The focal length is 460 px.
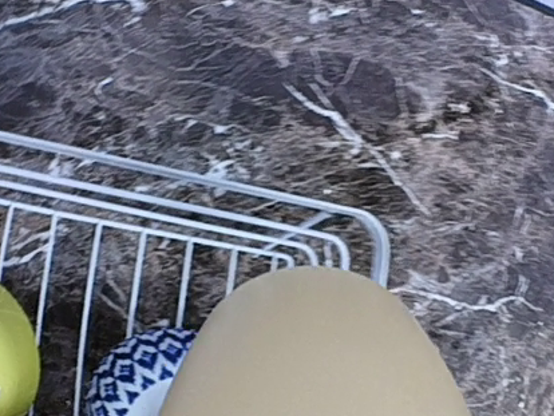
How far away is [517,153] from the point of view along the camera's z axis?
0.46 metres

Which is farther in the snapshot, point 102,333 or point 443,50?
point 443,50

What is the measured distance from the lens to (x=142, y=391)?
0.749ft

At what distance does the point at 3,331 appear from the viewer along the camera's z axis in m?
0.21

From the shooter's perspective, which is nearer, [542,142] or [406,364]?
[406,364]

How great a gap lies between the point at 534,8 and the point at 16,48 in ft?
2.00

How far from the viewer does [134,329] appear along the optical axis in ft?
0.97

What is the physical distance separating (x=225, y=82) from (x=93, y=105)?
101mm

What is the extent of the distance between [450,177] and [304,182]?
0.502ft

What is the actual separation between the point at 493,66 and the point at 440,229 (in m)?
0.21

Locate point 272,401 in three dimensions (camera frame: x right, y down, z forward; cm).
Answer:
(-0.1, 3.6, 8.0)

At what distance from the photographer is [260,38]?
0.36m

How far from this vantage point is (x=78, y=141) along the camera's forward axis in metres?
0.30

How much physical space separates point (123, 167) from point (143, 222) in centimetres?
4.0

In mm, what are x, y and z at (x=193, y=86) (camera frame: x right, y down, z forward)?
(-63, -91, 332)

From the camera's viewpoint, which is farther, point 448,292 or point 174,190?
point 448,292

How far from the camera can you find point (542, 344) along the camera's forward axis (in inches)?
17.23

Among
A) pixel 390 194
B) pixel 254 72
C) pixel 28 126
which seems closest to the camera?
pixel 28 126

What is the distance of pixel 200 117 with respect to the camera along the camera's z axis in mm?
331

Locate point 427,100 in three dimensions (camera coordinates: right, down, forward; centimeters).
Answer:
(14.3, -10.3, 41.4)

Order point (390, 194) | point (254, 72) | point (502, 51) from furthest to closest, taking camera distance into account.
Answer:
point (502, 51)
point (390, 194)
point (254, 72)

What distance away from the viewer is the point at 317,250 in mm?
350

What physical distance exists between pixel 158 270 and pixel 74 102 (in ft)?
0.44
